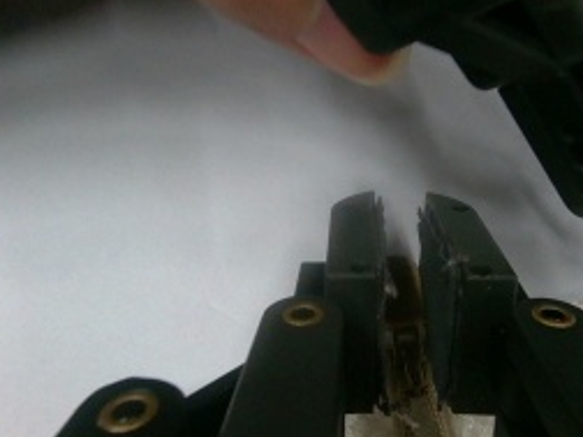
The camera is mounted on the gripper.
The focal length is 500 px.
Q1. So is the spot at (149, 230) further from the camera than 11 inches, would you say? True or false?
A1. False

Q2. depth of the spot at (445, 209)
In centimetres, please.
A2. 9 centimetres

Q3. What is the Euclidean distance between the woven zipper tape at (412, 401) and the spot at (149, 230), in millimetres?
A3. 73 millimetres

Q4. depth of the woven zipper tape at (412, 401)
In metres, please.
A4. 0.09 metres

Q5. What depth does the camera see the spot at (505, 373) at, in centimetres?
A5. 7 centimetres

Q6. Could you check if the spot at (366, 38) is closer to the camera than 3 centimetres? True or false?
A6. False

